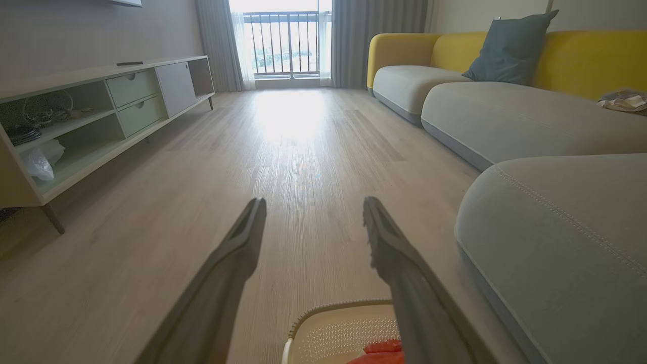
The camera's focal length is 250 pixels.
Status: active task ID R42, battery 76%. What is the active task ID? R42
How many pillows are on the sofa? One
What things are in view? Sofa, pillow, TV cabinet, curtains, balcony railing, basket, gripper
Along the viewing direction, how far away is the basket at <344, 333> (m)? 0.5 m.
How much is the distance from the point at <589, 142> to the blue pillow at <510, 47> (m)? 1.1 m.
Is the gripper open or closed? Open
